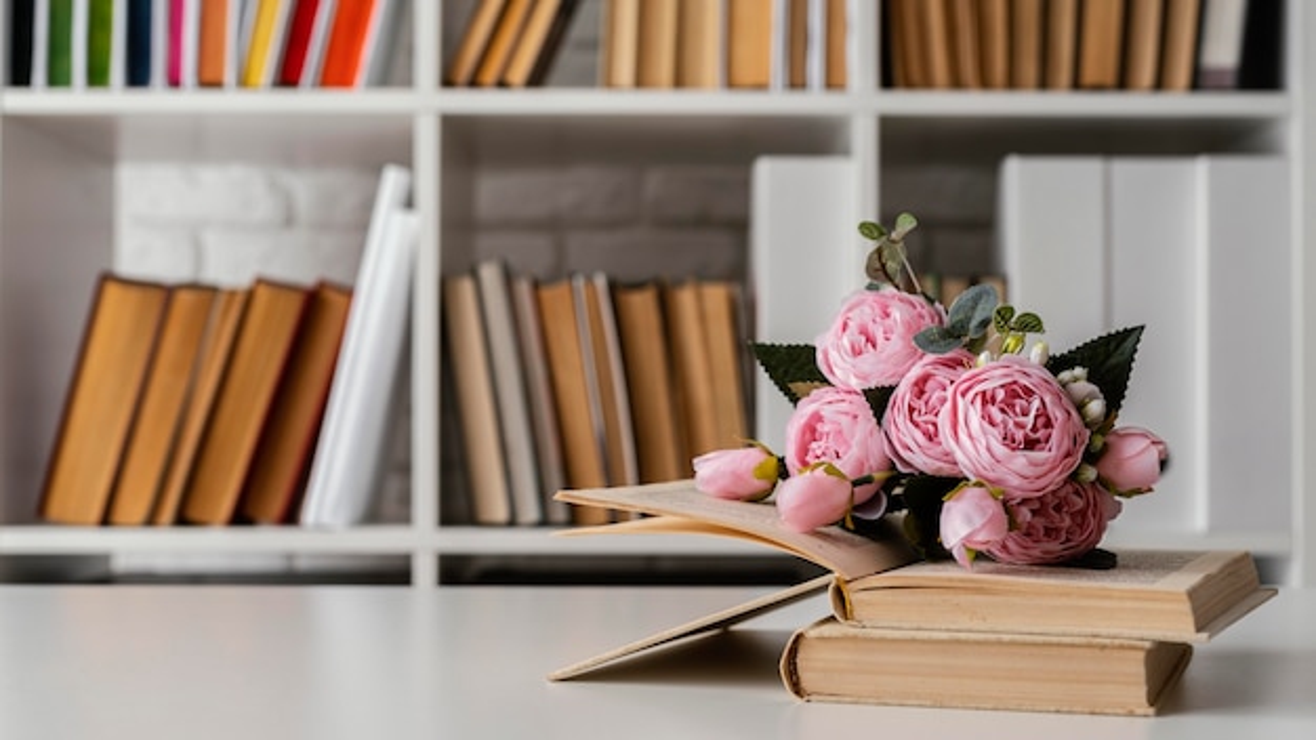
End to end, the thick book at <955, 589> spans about 243 millimeters.
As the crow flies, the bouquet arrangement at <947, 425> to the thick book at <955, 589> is 56 millimeters.
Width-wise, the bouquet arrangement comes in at 163 millimeters.
